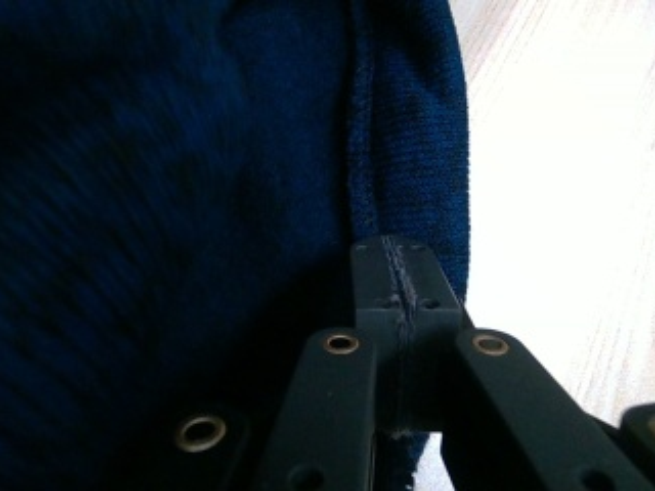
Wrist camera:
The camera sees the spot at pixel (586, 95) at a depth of 0.14 m.
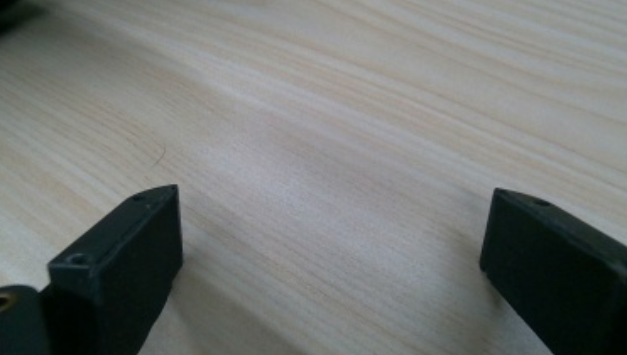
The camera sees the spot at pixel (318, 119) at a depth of 0.13 m.
